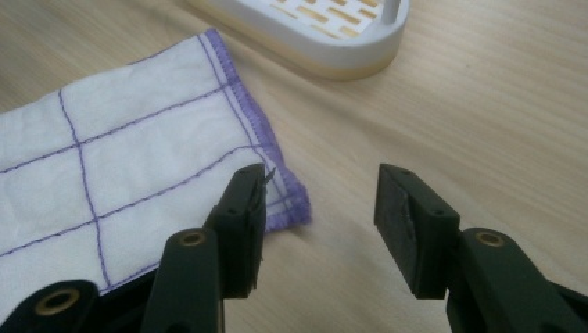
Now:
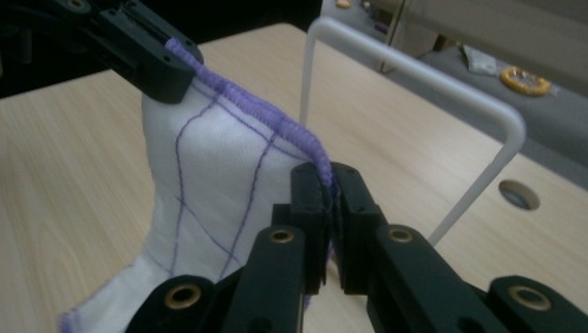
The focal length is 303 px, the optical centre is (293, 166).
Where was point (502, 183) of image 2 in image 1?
out of view
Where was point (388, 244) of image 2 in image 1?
on the gripper
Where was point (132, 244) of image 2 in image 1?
out of view
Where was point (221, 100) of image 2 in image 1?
moved
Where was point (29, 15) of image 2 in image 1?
moved
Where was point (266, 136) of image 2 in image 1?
moved
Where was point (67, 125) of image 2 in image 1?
out of view
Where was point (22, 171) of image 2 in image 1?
out of view
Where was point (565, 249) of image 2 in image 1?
out of view
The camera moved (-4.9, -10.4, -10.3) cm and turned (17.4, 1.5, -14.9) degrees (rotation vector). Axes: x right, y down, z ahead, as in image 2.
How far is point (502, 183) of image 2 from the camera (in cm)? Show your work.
Same point in image 1: out of view, so can't triangulate
Depth by eye ≈ 39.7 cm
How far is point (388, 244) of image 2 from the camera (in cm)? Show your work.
Same point in image 1: it moves with the camera, so can't triangulate
Depth by eye ≈ 6.4 cm
